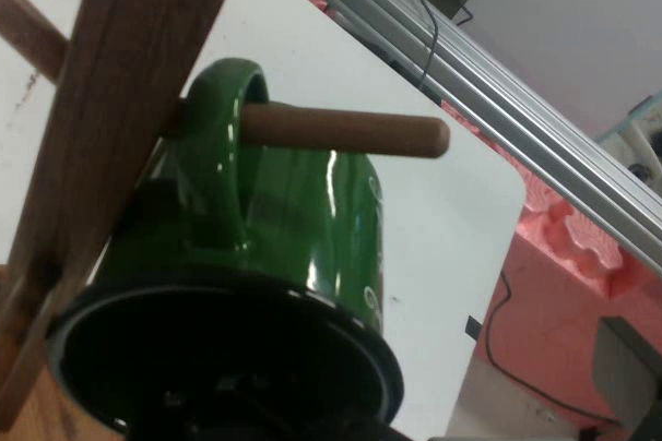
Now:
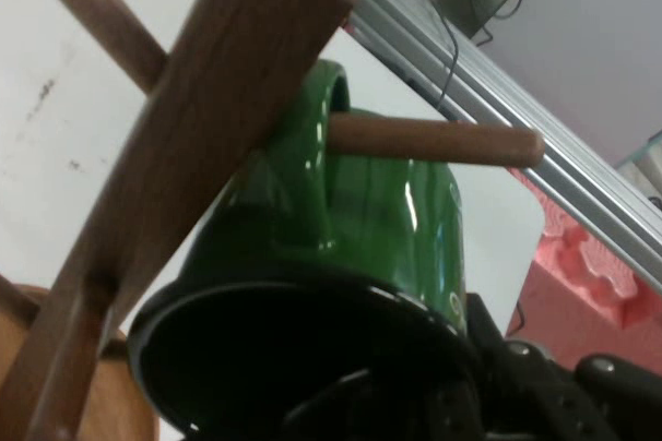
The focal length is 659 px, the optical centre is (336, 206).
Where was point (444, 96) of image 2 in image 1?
[425, 76]
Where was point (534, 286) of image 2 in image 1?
[521, 260]
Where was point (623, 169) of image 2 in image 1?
[605, 142]
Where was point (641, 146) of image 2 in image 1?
[623, 119]
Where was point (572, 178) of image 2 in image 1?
[555, 152]
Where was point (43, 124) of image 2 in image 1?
[30, 114]
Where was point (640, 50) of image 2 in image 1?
[618, 24]
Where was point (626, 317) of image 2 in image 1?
[612, 287]
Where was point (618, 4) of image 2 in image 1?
out of view
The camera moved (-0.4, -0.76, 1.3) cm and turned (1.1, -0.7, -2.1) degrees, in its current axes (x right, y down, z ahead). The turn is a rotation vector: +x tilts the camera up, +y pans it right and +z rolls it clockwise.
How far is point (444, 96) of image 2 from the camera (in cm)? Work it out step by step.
Match in image 1: (425, 76)
Lens distortion: small
Corrected for the turn = (425, 76) rotated by (-1.1, 0.7, 2.1) degrees = (437, 92)
Shift in x = 437 - 444 = -7 px, too small to triangulate
Estimated depth ≈ 84.4 cm
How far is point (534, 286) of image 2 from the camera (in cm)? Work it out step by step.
Match in image 1: (521, 260)
Lens distortion: small
Corrected for the turn = (521, 260) rotated by (-1.1, 0.7, 2.1) degrees = (528, 280)
Shift in x = 528 - 534 = -6 px, too small to triangulate
Estimated depth ≈ 104.6 cm
